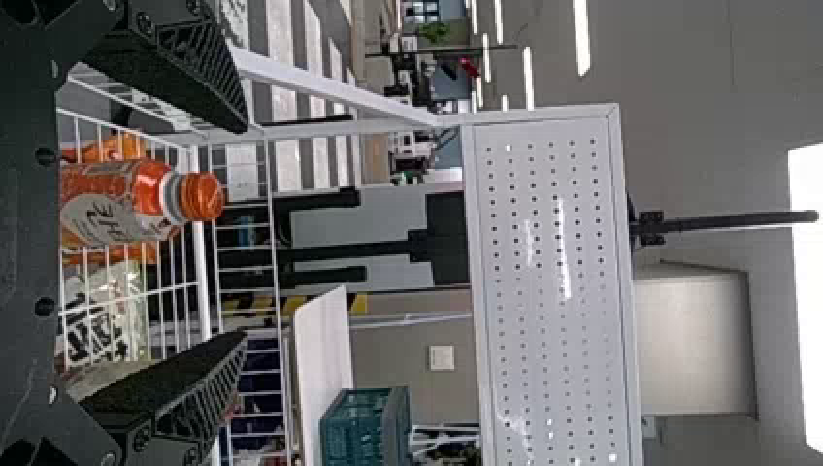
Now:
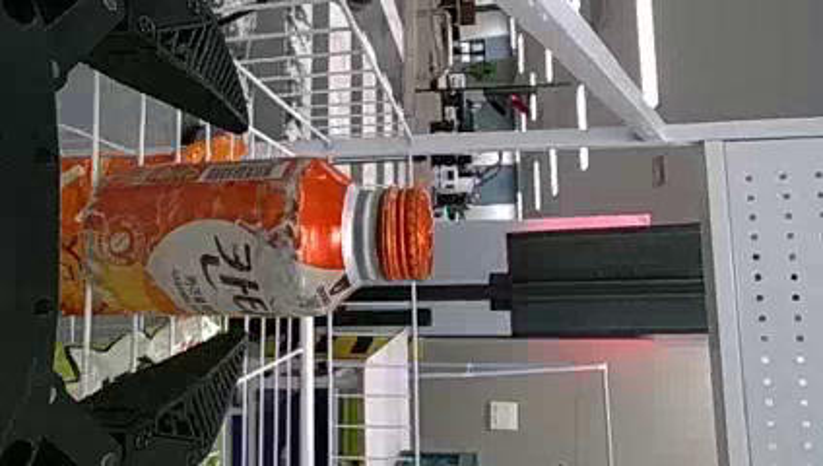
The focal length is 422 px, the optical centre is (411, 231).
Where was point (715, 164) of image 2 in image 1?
[466, 142]
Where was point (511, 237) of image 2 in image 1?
[431, 198]
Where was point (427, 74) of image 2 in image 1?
[378, 38]
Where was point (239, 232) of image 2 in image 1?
[104, 198]
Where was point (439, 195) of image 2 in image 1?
[396, 160]
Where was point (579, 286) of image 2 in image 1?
hidden
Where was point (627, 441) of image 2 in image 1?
hidden
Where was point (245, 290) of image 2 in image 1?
[112, 227]
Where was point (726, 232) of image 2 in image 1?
[473, 187]
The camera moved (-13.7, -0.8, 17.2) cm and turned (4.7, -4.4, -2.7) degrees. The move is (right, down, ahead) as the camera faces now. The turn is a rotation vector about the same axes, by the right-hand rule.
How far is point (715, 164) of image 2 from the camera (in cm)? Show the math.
In image 1: (466, 142)
Lens distortion: small
Corrected for the turn = (466, 142) rotated by (-4.7, 4.4, 2.7) degrees = (502, 180)
Parallax in x = 502 - 715 = -213 px
Pixels from centre = 502 - 411 = 91 px
Depth = (focal length * move right - pixels from centre * move ahead) / parallax = (422 * (-13.7) - 91 * 17.2) / (-213) = (-5781.4 - 1565.2) / (-213) = -7346.6 / (-213) = 34.5 cm
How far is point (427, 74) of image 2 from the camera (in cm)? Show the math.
In image 1: (378, 38)
Lens distortion: small
Corrected for the turn = (378, 38) rotated by (-4.7, 4.4, 2.7) degrees = (419, 78)
Parallax in x = 419 - 427 = -8 px, too small to triangulate
Depth: about 683.5 cm
